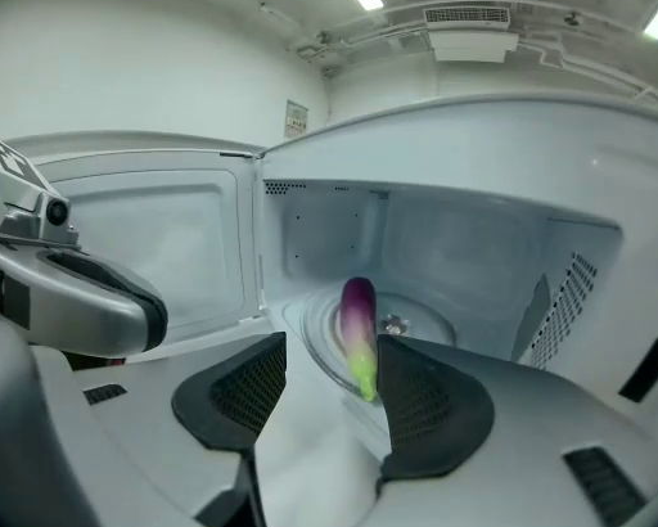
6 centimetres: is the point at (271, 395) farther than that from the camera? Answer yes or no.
yes
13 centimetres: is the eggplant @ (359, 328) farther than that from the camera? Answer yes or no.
yes
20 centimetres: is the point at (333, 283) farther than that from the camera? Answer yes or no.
yes
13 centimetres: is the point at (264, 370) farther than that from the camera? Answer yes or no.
no
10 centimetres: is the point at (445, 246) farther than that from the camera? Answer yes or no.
yes
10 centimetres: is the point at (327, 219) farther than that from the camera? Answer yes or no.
yes
